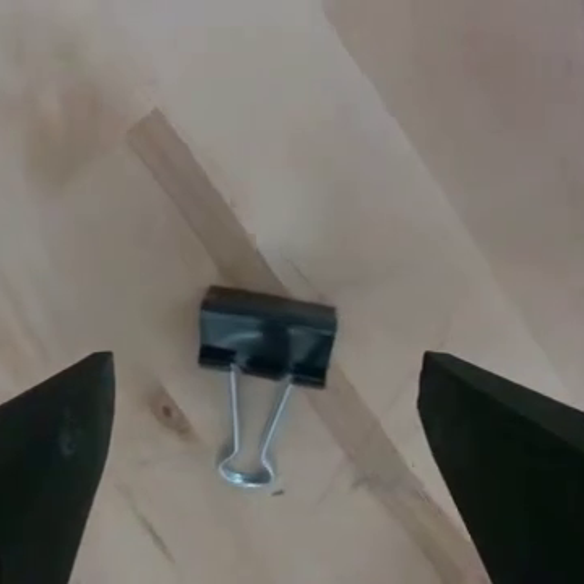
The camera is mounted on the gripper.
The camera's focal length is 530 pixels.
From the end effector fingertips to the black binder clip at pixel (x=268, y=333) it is 19 mm.
